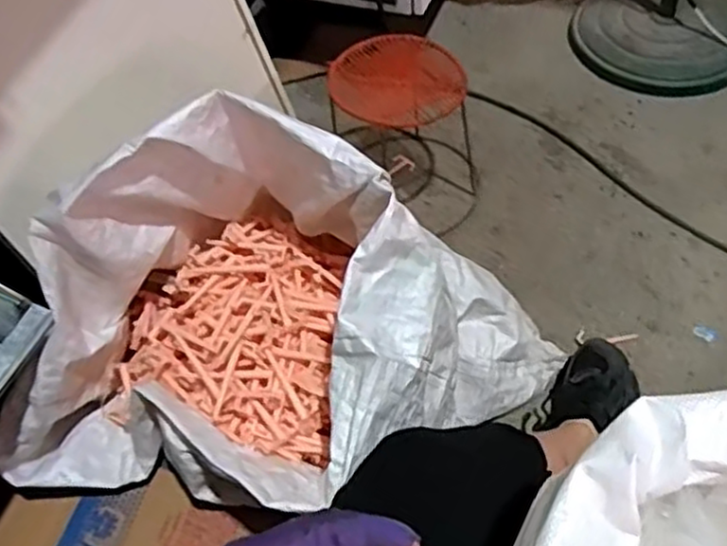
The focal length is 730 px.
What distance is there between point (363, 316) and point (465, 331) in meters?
0.345

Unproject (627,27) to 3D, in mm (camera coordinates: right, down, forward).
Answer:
(562, -523, 1482)

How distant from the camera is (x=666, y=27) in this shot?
147.5 centimetres

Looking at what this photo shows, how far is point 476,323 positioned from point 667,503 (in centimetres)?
54.1

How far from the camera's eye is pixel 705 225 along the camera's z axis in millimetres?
1241

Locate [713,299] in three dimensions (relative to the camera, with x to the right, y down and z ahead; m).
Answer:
(0.575, 0.044, 1.145)

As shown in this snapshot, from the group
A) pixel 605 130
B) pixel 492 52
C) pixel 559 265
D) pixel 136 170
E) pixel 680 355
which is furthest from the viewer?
pixel 492 52

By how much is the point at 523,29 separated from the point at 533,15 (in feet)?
0.188

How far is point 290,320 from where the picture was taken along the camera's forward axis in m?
0.871

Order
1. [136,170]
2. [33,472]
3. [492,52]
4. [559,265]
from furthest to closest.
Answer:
[492,52], [559,265], [33,472], [136,170]

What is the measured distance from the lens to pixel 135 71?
40.15 inches

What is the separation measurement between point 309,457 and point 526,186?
0.729 m

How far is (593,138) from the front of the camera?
1386 mm

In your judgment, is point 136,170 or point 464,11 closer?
point 136,170

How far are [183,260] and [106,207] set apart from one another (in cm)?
16.2

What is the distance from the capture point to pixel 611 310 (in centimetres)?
115.5

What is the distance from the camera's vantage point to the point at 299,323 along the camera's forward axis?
0.871 meters

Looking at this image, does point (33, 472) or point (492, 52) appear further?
point (492, 52)

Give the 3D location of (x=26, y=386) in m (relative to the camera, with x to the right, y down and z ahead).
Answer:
(-0.356, 0.120, 0.823)

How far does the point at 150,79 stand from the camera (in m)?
1.061

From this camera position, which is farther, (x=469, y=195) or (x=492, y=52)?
(x=492, y=52)

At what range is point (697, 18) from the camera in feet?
4.787

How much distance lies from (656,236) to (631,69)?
0.417 metres
